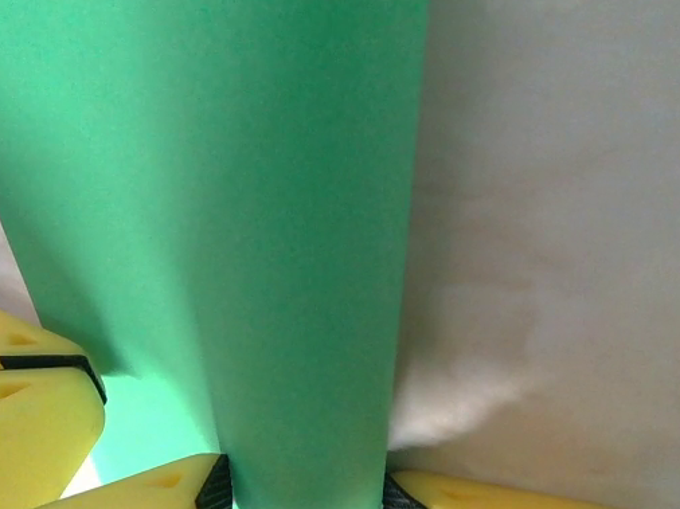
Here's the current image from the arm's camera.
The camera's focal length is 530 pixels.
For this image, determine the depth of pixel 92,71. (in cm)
6.8 cm
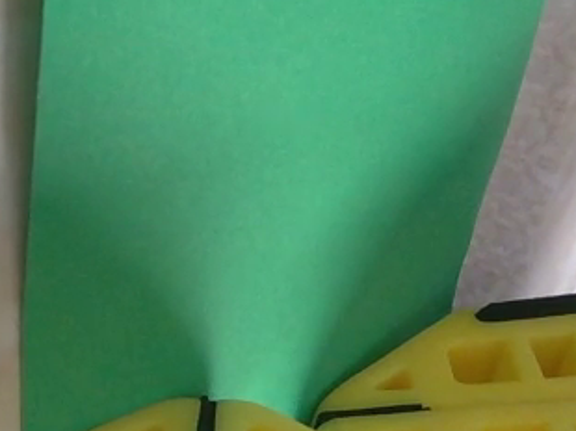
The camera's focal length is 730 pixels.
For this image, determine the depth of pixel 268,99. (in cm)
7.6 cm
